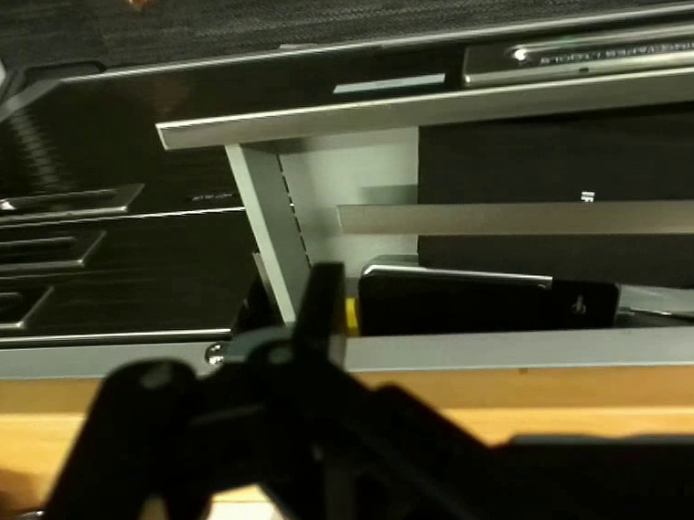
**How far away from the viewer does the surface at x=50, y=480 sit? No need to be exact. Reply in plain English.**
I'd say 546 mm.

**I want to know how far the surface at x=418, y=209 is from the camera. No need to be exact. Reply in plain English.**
Depth: 470 mm.

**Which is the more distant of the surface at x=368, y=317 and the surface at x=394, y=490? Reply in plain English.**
I think the surface at x=368, y=317.

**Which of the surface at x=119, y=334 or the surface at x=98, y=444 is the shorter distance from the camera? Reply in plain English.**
It's the surface at x=98, y=444.

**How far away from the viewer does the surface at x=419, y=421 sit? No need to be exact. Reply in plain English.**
Looks like 90 mm.

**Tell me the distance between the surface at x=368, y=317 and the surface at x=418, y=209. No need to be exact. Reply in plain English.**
It comes to 111 mm.

